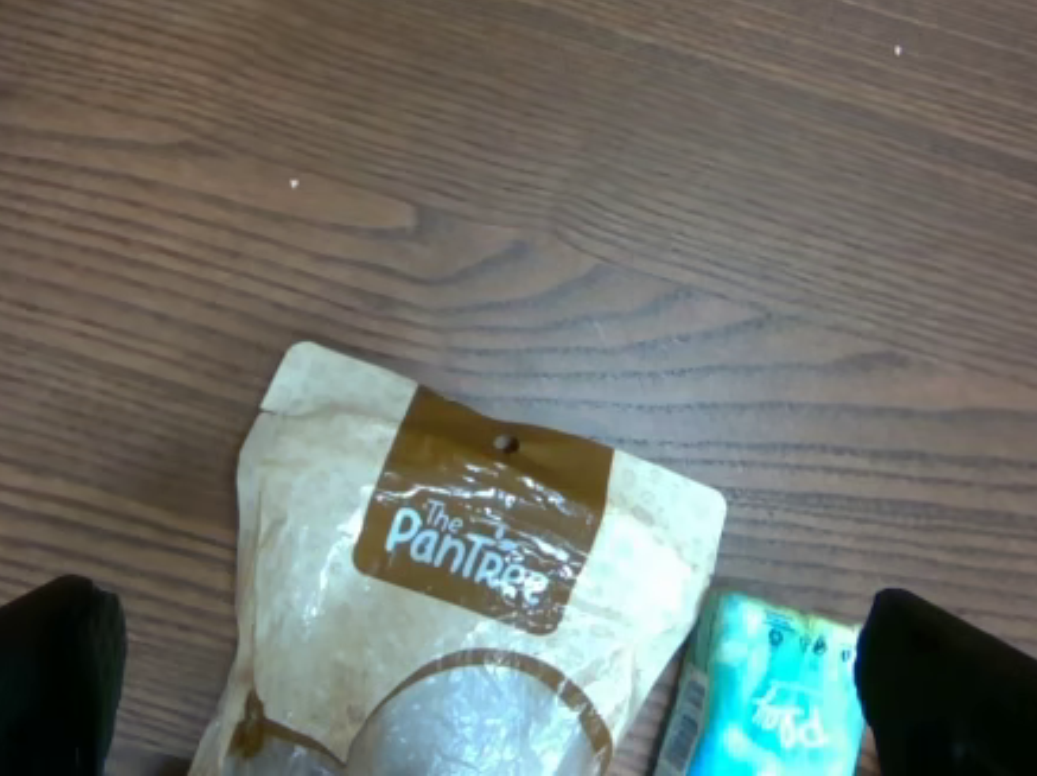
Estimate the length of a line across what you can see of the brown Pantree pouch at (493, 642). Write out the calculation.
Real size ≈ 13.2 cm
Edges: (238, 554), (644, 695)
Apparent size = √((644 - 238)² + (695 - 554)²) = 430 px
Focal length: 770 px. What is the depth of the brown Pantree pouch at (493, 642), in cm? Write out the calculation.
Distance = focal length × real size / apparent size = 770 × 13.2 / 430 = 23.6 cm
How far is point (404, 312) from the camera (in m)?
0.266
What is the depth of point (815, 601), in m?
0.265
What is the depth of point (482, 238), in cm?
27.3
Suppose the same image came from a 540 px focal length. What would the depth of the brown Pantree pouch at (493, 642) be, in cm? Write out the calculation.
Distance = focal length × real size / apparent size = 540 × 13.2 / 430 = 16.6 cm
